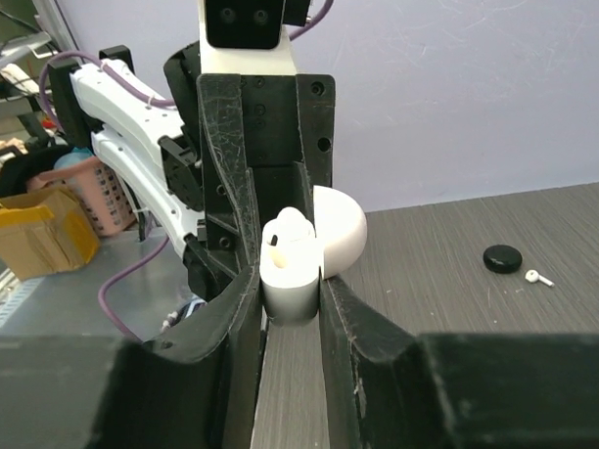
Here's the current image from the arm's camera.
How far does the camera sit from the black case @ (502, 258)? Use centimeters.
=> Approximately 52.5 cm.
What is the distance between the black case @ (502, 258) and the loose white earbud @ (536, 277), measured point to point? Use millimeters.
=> Approximately 46 mm.
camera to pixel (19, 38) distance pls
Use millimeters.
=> Approximately 626 mm.
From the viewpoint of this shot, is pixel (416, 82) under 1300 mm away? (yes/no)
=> Yes.
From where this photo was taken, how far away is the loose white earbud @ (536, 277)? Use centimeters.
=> Approximately 50.0 cm.
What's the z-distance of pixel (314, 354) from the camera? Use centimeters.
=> Approximately 47.1 cm.
